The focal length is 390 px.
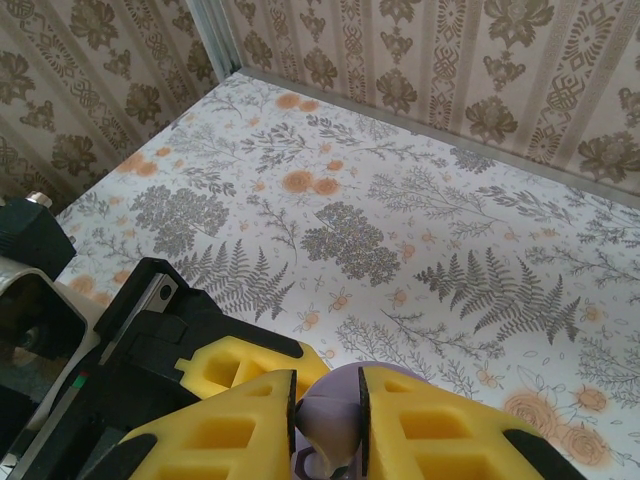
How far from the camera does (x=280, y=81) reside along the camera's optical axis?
2.250 ft

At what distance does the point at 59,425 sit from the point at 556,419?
1.174 feet

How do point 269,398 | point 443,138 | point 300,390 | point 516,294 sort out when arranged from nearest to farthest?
point 269,398 → point 300,390 → point 516,294 → point 443,138

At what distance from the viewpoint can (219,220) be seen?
0.507m

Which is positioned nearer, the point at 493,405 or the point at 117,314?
the point at 117,314

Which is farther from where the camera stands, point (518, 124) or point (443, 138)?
point (443, 138)

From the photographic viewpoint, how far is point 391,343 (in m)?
0.382

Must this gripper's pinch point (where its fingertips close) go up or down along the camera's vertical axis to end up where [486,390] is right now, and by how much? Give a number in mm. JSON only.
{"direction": "down", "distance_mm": 98}

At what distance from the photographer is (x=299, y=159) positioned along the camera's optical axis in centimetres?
54.9

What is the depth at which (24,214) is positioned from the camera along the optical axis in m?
0.181

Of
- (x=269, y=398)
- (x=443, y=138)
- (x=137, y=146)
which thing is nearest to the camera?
(x=269, y=398)

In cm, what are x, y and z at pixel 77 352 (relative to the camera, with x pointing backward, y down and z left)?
(-13.1, 3.8, 8.3)

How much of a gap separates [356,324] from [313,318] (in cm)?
4.6

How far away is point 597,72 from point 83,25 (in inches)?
25.63

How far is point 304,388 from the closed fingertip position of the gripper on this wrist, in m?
0.032

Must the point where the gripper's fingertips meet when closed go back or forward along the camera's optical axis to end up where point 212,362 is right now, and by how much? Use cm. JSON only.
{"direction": "forward", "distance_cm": 3.2}

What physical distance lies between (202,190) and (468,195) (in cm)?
35.2

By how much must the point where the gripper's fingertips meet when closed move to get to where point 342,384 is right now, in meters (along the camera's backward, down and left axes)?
(-0.009, 0.002, -0.004)

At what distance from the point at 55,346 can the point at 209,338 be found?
0.044m

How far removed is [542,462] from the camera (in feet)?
0.178

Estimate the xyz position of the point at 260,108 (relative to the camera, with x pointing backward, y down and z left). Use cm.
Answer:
(-63.1, -21.2, 10.1)

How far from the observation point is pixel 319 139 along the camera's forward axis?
1.858 ft

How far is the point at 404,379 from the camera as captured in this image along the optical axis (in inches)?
3.21

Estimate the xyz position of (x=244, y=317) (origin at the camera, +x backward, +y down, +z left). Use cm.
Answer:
(-42.2, 8.4, 8.5)

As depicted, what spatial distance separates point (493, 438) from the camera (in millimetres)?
60

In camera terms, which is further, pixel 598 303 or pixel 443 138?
pixel 443 138

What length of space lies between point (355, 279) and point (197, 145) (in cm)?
34.4
